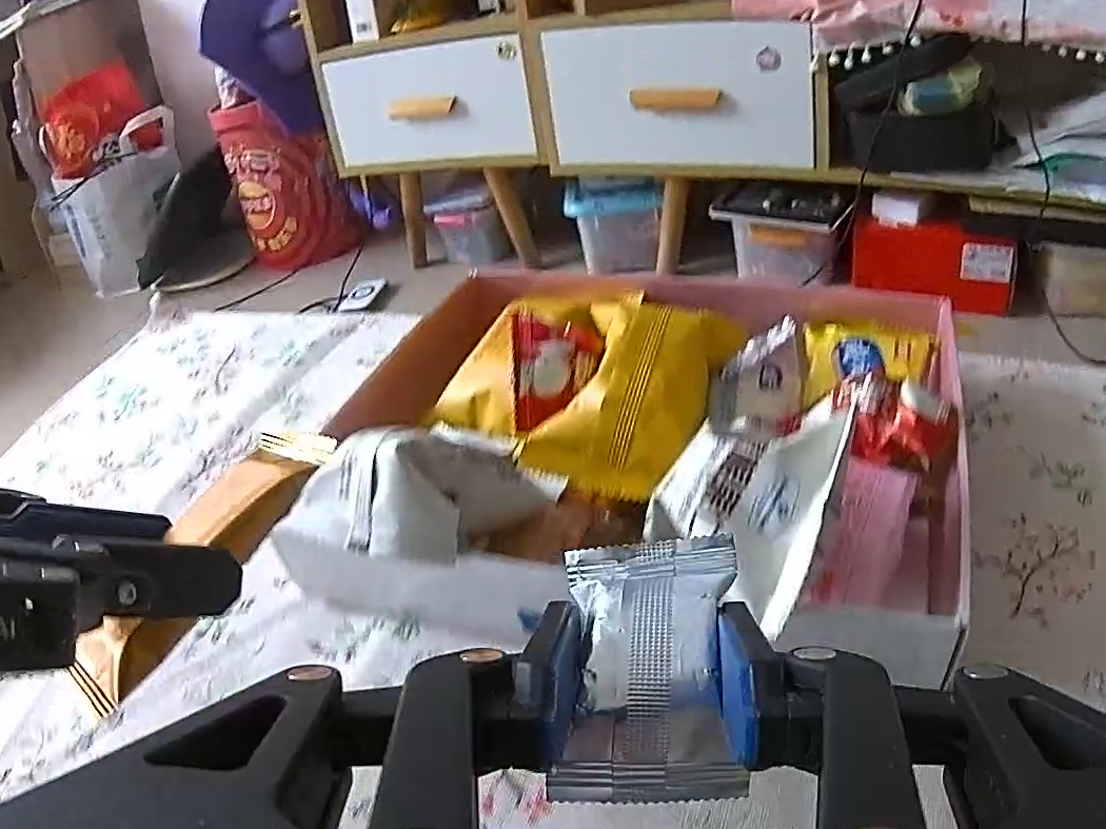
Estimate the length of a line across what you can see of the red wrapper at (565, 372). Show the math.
Actual size ≈ 3.2 cm
Edge pixels: (513, 372), (594, 372)
Apparent size = 594 − 513 = 81 px
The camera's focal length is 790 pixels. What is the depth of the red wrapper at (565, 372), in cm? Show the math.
Depth = focal length × actual size / apparent size = 790 × 3.2 / 81 = 31.2 cm
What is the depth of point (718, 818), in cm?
21.4
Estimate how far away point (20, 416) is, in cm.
115.0
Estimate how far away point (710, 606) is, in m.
0.125
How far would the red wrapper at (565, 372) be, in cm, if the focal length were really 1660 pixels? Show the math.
Depth = focal length × actual size / apparent size = 1660 × 3.2 / 81 = 65.6 cm
